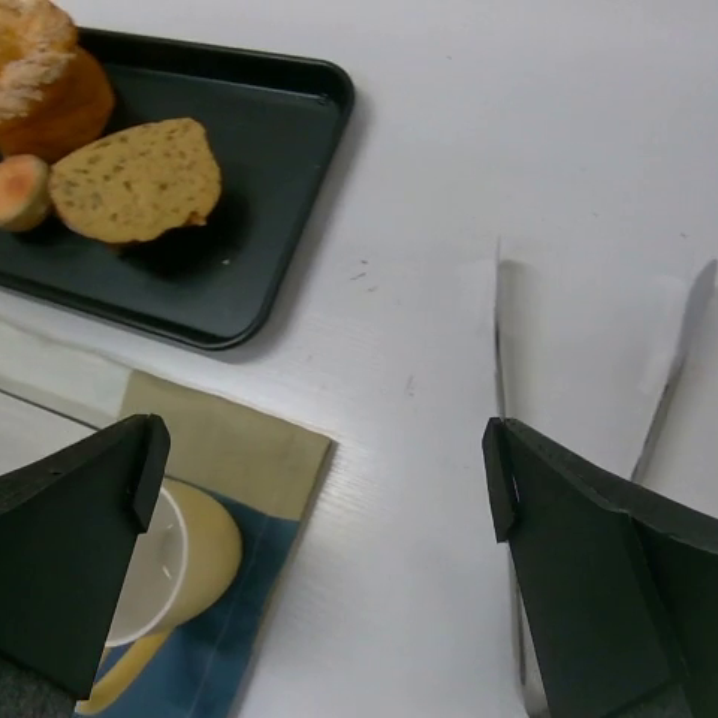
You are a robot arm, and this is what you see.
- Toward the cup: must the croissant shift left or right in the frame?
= right
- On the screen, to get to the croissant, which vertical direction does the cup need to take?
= up
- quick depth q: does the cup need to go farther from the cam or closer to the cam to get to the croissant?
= farther
